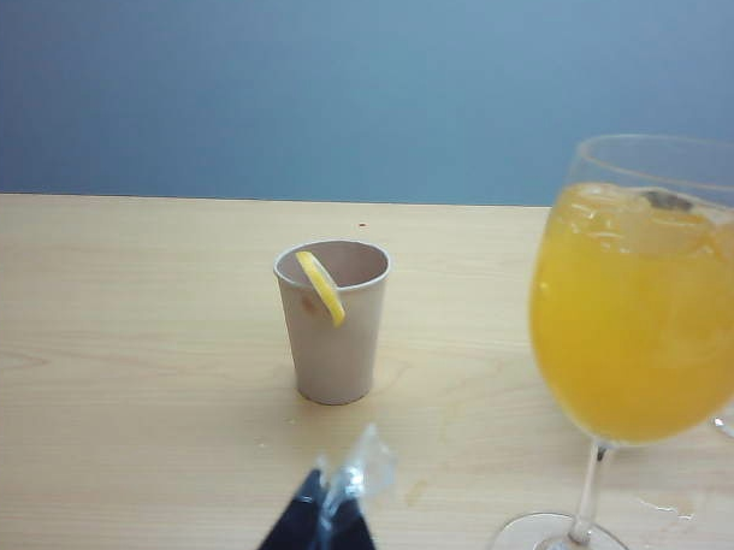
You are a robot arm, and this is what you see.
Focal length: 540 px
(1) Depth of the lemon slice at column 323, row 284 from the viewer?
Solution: 28.9 centimeters
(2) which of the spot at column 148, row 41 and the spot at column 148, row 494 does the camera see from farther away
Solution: the spot at column 148, row 41
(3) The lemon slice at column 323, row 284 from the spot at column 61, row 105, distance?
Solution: 58.0 centimeters
